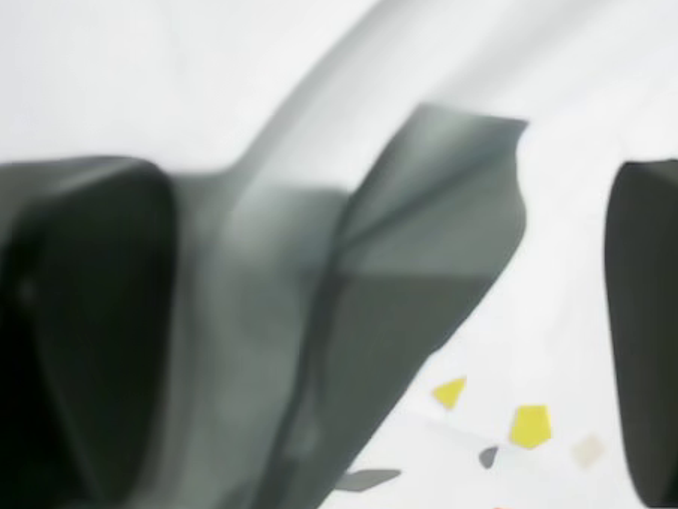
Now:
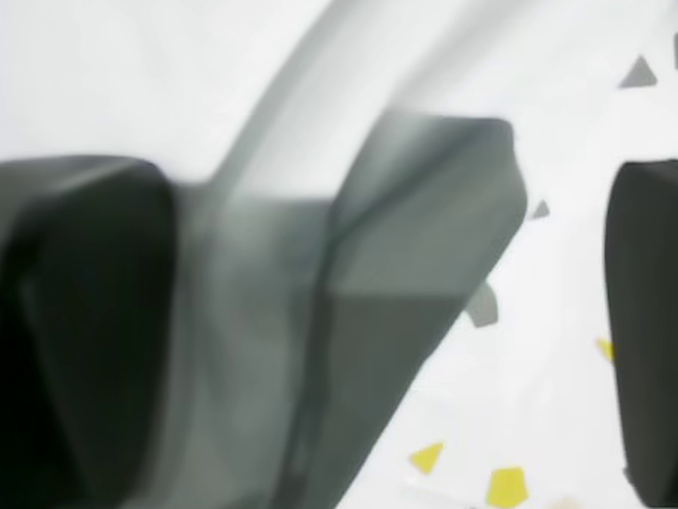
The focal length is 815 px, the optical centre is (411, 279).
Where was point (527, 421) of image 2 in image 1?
[553, 357]
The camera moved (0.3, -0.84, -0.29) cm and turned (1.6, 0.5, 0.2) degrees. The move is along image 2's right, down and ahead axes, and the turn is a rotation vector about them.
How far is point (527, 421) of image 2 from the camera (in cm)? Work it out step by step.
In image 1: (553, 357)
Lens distortion: small
Without the rotation = (553, 357) rotated by (-1.6, -0.5, -0.2) degrees = (546, 379)
Disparity in y = 379 - 421 = -42 px
Pixels from centre = 379 - 279 = 100 px
Depth = (focal length * move down - pixels from centre * move ahead) / disparity = (815 * (-0.84) - 100 * (-0.29)) / (-42) = (-684.6 - (-29)) / (-42) = -655.6 / (-42) = 15.6 cm
